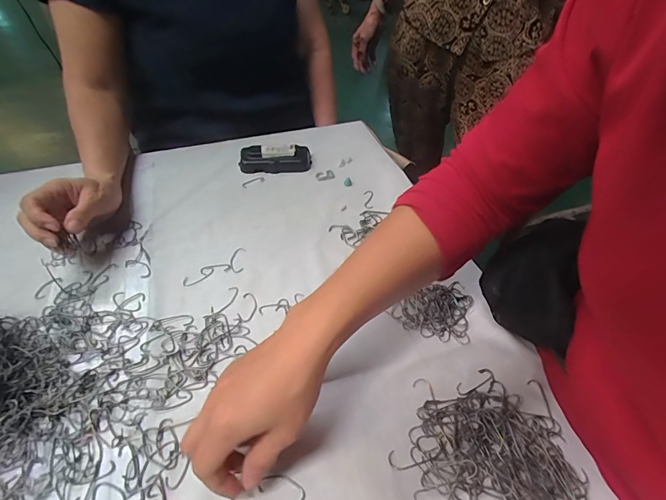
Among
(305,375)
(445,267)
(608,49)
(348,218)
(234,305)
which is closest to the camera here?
(608,49)

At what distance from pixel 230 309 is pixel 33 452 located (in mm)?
194

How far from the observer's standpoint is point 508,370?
0.364 metres

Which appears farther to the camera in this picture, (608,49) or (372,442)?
(372,442)

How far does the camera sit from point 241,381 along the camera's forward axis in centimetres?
25.6

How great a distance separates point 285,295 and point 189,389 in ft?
0.437

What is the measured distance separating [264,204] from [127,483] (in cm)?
35.9

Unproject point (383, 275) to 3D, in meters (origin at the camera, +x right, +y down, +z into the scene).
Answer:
(0.038, 0.019, 0.288)

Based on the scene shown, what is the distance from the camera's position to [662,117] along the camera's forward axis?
0.163m

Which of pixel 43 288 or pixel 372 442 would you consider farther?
pixel 43 288

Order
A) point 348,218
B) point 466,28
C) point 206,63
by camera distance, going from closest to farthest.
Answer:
point 348,218, point 206,63, point 466,28

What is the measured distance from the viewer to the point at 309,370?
0.253 m

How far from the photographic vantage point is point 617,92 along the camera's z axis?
18.7cm

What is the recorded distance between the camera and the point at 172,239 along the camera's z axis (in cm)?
48.2

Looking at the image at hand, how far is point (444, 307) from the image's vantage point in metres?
0.415

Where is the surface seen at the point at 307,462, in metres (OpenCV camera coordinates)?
(-0.020, 0.171, 0.308)

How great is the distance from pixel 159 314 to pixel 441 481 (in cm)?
30.8

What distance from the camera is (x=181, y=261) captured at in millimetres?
457

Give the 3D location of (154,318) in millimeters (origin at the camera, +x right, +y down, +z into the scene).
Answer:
(-186, 71, 398)

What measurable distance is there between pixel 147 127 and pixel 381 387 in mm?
628

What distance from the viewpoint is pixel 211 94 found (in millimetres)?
663

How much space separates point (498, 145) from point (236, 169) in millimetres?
418

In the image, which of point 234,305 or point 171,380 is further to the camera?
point 234,305
